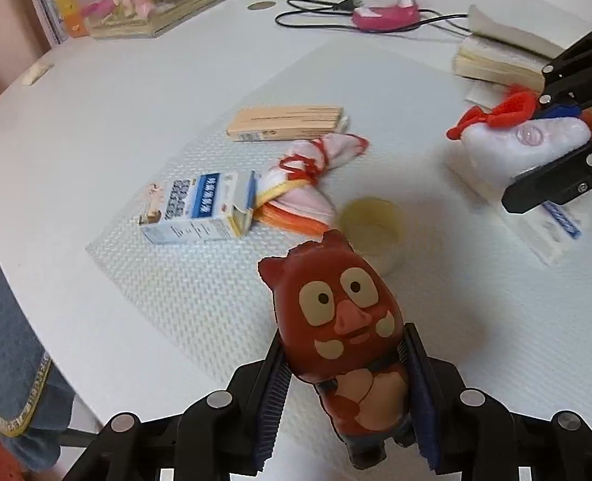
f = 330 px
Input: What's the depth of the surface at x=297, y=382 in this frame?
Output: 6.4 in
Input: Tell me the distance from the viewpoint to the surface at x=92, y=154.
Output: 11.6 in
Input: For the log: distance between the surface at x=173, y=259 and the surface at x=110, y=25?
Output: 23.1 in
